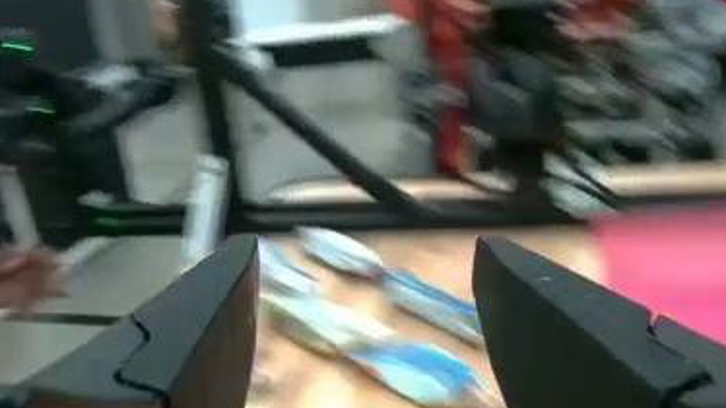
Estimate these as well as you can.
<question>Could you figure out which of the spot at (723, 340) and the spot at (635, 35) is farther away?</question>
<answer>The spot at (635, 35).</answer>
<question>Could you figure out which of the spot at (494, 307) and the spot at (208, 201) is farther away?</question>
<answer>The spot at (208, 201).</answer>
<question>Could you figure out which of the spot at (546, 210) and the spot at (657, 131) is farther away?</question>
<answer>The spot at (657, 131).</answer>
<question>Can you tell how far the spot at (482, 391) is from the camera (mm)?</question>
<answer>448 millimetres.</answer>
